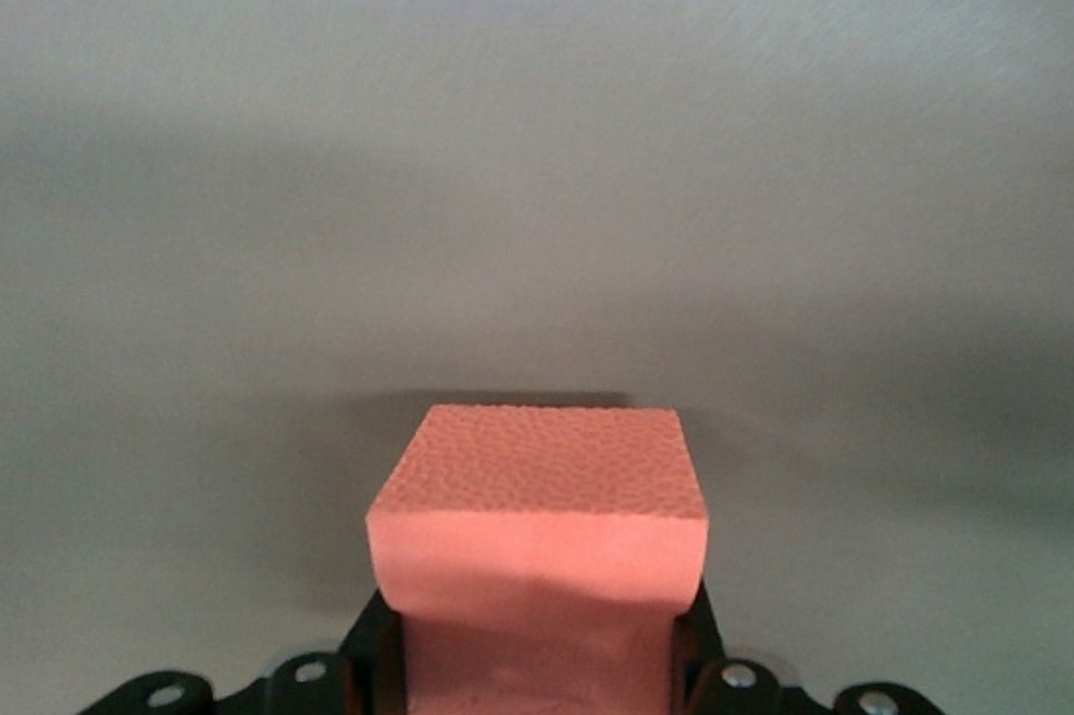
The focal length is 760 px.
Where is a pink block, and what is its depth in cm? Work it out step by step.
Location: (539, 532)
Opposite edges: (393, 606), (688, 606)
Size in the image = 688 - 393 = 295 px
True size: about 5.4 cm
Distance = focal length * true size / size in the image = 760 * 5.4 / 295 = 13.9 cm
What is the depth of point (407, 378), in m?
0.194
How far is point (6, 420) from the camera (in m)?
0.194
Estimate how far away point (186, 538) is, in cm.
20.8
